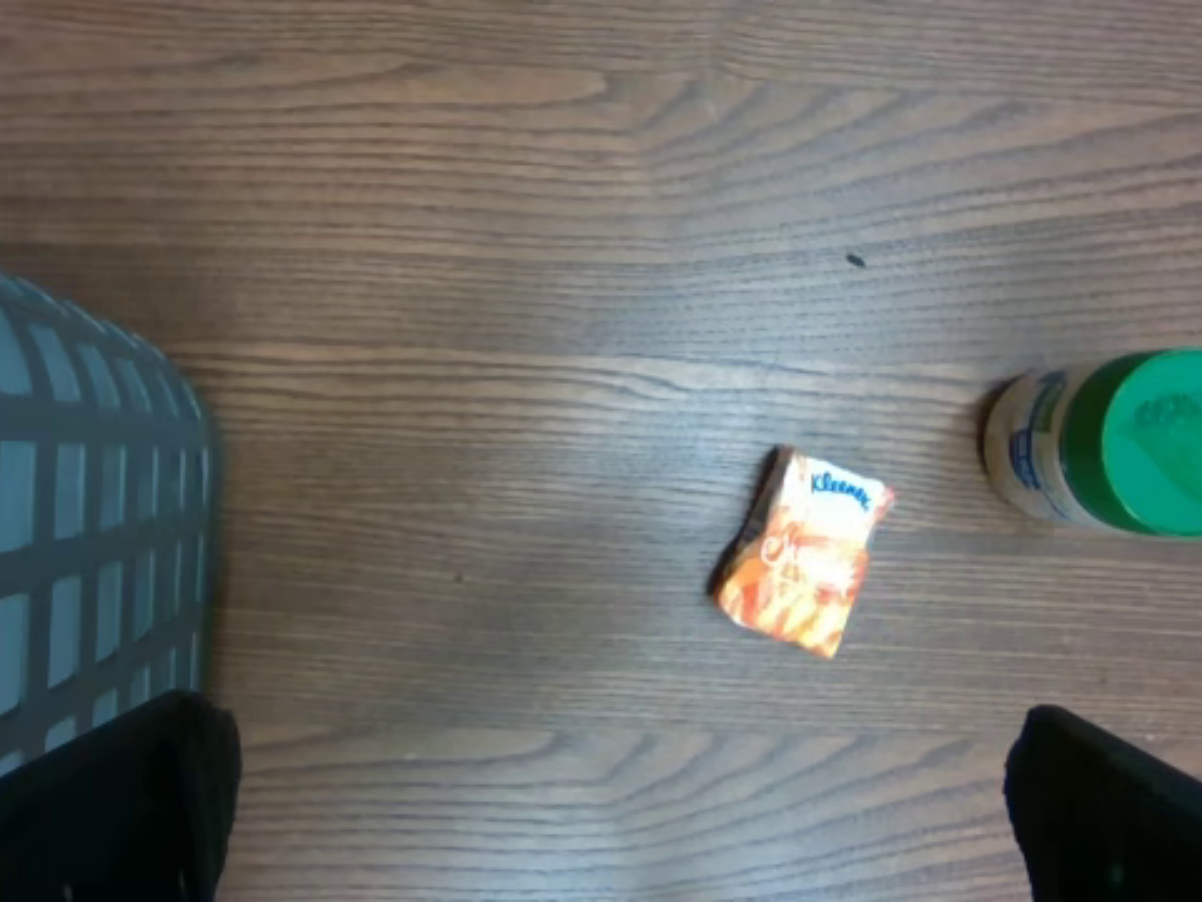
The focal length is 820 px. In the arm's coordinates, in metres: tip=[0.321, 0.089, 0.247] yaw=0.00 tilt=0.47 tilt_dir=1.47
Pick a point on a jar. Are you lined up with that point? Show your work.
Jar: at (1133, 439)
Where the gripper would land: (583, 538)
Error right in the picture ~ 0.186 m
Error up in the picture ~ 0.043 m
Picture right, in the arm's axes = (cos(yaw), sin(yaw)) = (cos(0.00), sin(0.00)) = (1.000, 0.000)
Picture up, in the arm's axes = (-sin(yaw), cos(yaw)) = (0.000, 1.000)
Move = error right * picture right + error up * picture up = 0.186 * (1.000, 0.000) + 0.043 * (0.000, 1.000) = (0.186, 0.043) m
New position = tip + move = (0.321, 0.089) + (0.186, 0.043) = (0.507, 0.132) m
Length of the move = sqrt(0.186**2 + 0.043**2) = 0.191 m
Lined up (within 0.02 m)? 0.191 >= 0.02, so no
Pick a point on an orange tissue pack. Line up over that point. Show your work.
Orange tissue pack: at (800, 554)
Where the gripper would land: (583, 538)
Error right in the picture ~ 0.086 m
Error up in the picture ~ -0.003 m
Picture right, in the arm's axes = (cos(yaw), sin(yaw)) = (cos(0.00), sin(0.00)) = (1.000, 0.000)
Picture up, in the arm's axes = (-sin(yaw), cos(yaw)) = (0.000, 1.000)
Move = error right * picture right + error up * picture up = 0.086 * (1.000, 0.000) + (-0.003) * (0.000, 1.000) = (0.086, -0.003) m
New position = tip + move = (0.321, 0.089) + (0.086, -0.003) = (0.407, 0.086) m
Length of the move = sqrt(0.086**2 + (-0.003)**2) = 0.086 m
Lined up already (within 0.02 m)? 0.086 >= 0.02, so no
